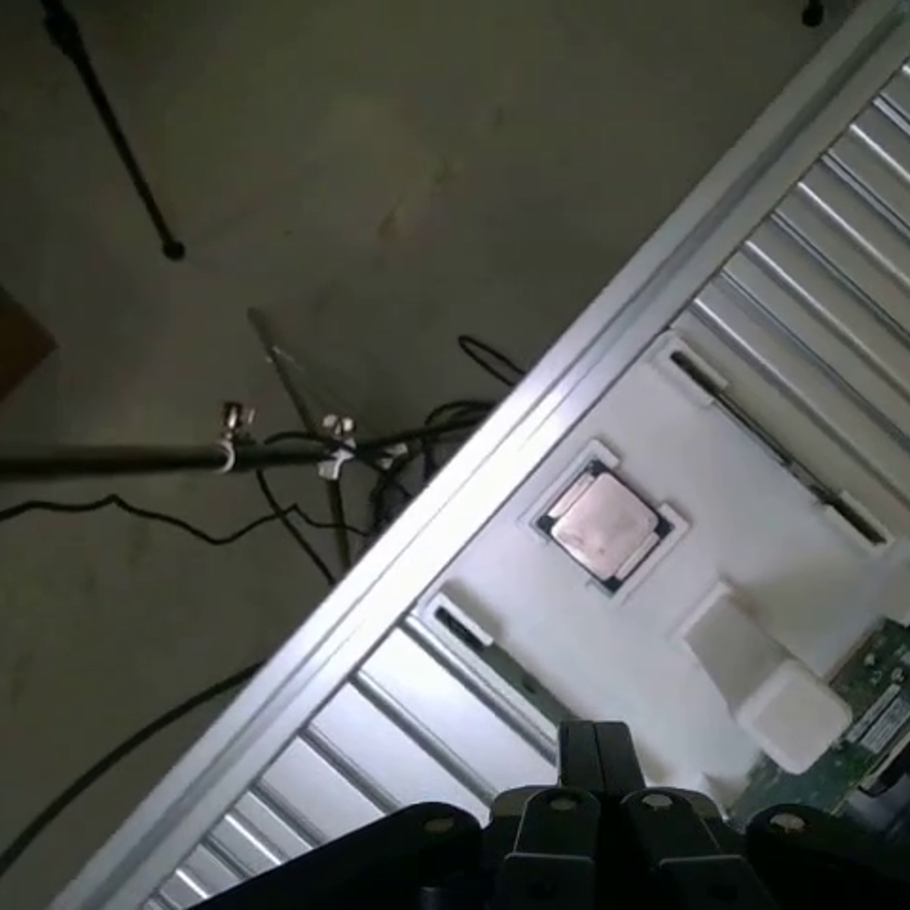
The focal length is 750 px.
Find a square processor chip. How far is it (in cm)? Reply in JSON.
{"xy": [601, 522], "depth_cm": 36.5}
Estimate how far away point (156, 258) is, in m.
1.273
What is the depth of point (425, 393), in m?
1.241
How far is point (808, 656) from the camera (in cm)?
37.4
